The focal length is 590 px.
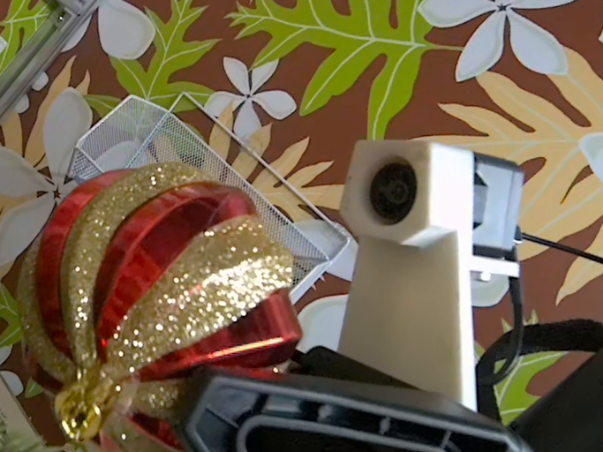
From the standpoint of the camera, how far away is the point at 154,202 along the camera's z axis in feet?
0.520

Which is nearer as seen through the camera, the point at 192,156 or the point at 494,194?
the point at 494,194

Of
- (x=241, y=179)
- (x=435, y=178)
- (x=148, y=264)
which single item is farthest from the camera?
(x=241, y=179)

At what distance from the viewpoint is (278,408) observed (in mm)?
145

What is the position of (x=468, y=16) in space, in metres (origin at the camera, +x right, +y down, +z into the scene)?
(0.159, -0.207, 0.705)

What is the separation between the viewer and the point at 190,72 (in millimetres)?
741

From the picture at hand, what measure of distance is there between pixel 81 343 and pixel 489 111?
0.617 meters

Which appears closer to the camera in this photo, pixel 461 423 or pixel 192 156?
pixel 461 423

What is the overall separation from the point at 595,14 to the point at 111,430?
26.46 inches

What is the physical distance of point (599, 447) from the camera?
0.805 ft

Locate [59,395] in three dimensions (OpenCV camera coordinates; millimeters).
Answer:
(-62, 42, 146)

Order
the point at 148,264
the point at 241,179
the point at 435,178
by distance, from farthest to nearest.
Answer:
1. the point at 241,179
2. the point at 435,178
3. the point at 148,264

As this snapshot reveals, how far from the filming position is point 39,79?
764 millimetres

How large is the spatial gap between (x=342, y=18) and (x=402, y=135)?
143 millimetres

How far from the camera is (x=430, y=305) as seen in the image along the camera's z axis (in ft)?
0.701

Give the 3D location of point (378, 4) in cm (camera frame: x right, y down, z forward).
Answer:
(7.5, -23.1, 71.7)

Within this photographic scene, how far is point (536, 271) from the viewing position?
0.690m

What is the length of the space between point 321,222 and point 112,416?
0.578m

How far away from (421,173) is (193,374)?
10.8 cm

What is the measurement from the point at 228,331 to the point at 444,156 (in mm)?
93

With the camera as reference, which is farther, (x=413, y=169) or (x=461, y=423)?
(x=413, y=169)

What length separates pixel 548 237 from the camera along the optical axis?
27.16 inches

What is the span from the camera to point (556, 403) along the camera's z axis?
0.265 m
